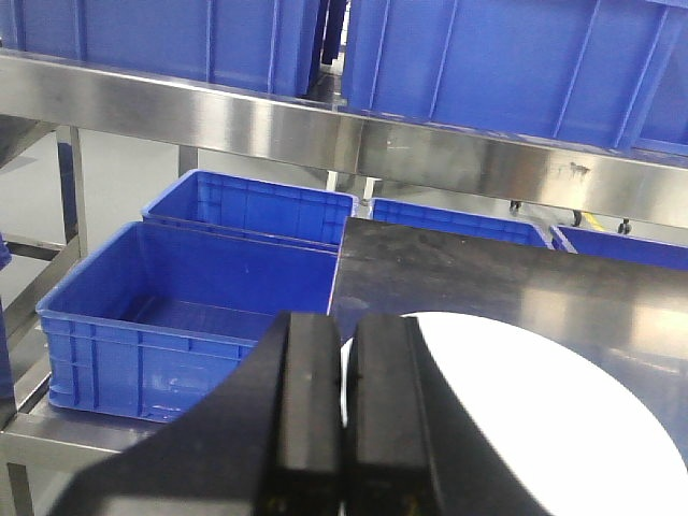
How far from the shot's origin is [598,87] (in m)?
0.552

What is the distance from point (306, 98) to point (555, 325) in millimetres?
311

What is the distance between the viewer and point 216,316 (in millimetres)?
1072

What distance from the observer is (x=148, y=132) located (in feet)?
1.725

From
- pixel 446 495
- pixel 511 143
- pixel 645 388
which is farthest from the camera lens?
pixel 511 143

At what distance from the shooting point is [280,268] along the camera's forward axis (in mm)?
1052

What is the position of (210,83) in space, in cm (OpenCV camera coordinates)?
(-12.2, -15.0, 53.0)

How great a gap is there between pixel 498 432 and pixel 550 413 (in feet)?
0.119

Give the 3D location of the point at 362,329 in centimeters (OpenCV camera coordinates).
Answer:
(0.6, 1.9, 10.5)

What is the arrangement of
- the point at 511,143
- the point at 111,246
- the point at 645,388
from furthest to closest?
the point at 111,246
the point at 511,143
the point at 645,388

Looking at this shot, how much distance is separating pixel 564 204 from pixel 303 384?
50.1 cm

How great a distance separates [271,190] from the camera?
1.190m

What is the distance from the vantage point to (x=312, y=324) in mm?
109

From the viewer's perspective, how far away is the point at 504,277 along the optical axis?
1.576 feet

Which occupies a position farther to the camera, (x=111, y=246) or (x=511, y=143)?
(x=111, y=246)

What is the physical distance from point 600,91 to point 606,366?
30.7 cm

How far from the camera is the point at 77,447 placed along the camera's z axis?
73.1cm

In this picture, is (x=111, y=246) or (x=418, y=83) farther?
(x=111, y=246)

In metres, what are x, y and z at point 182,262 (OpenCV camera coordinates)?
(-0.302, 0.056, 1.068)

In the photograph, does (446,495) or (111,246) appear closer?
(446,495)

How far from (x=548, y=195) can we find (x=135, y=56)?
42.7cm

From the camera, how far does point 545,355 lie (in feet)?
1.087

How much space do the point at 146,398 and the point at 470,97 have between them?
609 mm
